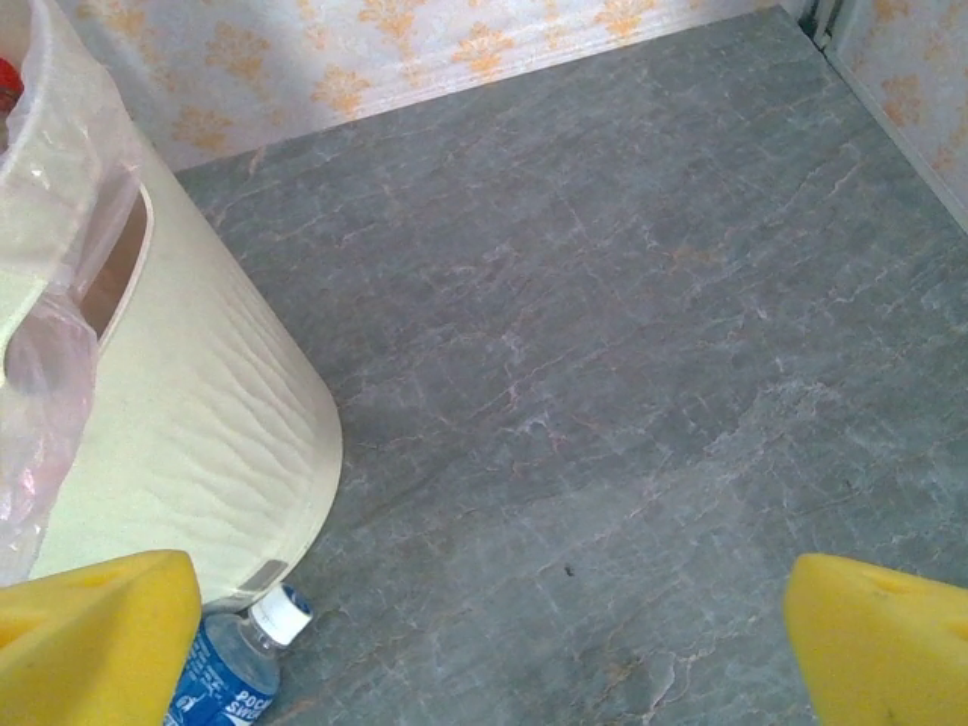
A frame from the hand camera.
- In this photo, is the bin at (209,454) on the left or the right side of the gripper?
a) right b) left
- b
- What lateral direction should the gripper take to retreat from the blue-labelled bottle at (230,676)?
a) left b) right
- b
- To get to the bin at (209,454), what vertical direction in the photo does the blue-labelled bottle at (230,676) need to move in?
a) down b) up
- b
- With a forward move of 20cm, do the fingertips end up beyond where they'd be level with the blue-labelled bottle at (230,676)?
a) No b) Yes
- b
